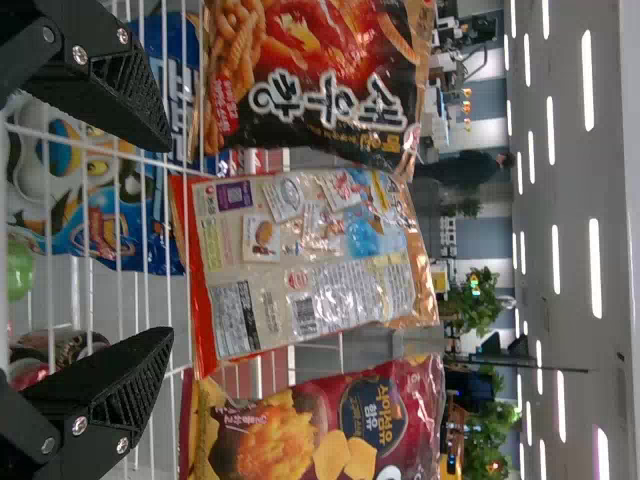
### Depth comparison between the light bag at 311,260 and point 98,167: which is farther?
point 98,167

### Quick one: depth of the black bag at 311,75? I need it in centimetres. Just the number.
32.7

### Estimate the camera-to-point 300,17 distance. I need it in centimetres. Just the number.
32.8

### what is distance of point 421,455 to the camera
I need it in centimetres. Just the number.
37.2

